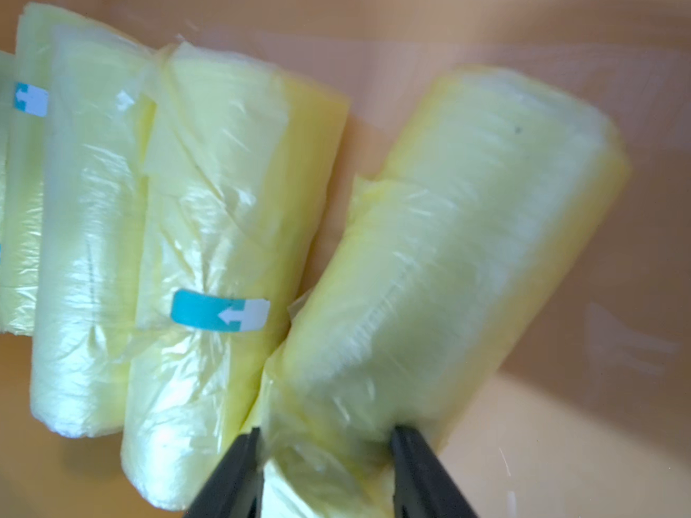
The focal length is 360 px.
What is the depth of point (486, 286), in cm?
8.0
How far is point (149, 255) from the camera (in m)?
0.110
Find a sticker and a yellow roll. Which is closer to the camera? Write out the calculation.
Sticker: pixel (198, 310), depth ≈ 10.5 cm
Yellow roll: pixel (478, 213), depth ≈ 8.0 cm
Depths: 8.0 < 10.5
Closer: yellow roll
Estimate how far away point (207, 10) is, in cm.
16.9
